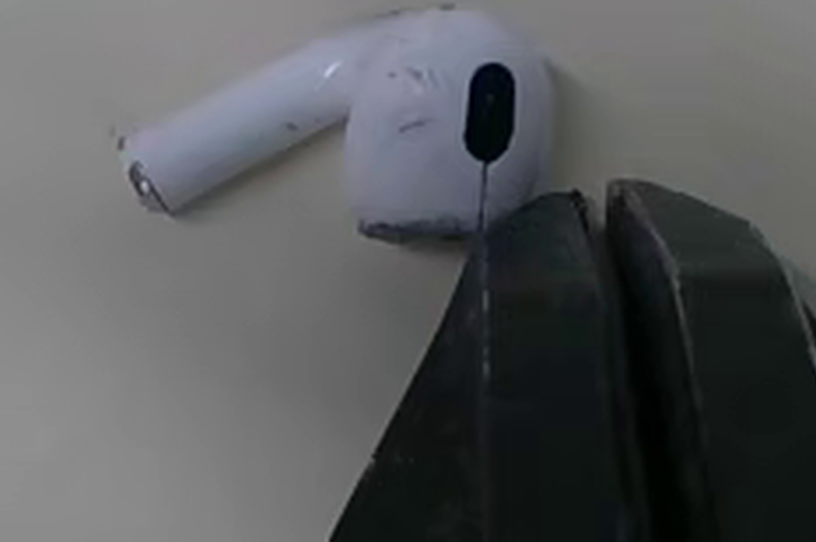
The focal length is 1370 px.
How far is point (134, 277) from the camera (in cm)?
10.3
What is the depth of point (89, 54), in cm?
10.6
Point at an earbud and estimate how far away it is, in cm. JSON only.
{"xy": [439, 96], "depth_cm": 9.5}
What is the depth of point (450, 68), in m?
0.095
